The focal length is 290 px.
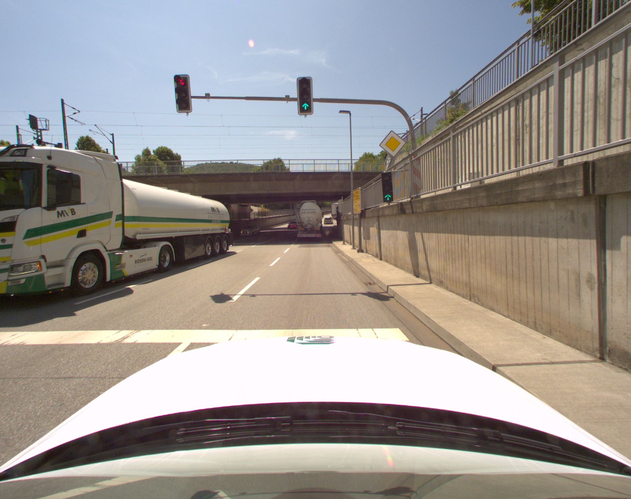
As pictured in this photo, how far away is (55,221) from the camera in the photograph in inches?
239

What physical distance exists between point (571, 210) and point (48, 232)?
897 cm

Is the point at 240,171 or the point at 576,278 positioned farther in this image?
the point at 240,171

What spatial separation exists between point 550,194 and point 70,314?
25.9ft

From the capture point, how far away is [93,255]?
22.8 feet

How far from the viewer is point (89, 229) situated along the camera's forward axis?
22.6 feet

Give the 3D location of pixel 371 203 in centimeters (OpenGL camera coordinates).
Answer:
(262, 218, -1369)

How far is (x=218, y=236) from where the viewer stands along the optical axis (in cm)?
1628

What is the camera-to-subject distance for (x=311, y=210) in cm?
2639

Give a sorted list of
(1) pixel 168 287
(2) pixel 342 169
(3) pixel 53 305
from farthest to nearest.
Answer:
1. (2) pixel 342 169
2. (1) pixel 168 287
3. (3) pixel 53 305

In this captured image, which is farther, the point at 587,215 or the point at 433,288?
the point at 433,288

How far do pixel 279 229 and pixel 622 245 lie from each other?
52032mm

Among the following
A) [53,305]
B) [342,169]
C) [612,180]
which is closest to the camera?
[612,180]

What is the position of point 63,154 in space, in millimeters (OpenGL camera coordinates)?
(-5963, 2208, -6494)

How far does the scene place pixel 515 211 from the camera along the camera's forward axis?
399cm

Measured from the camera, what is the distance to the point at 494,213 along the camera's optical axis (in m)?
4.47

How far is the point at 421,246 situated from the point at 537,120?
4228 millimetres

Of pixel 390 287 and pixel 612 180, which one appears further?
pixel 390 287

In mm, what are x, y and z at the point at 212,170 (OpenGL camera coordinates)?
(-10574, 8020, -28708)

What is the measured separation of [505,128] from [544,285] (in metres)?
2.22

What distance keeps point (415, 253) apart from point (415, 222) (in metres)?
0.84

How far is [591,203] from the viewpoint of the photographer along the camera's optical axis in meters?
2.95

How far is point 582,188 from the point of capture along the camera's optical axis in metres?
2.92
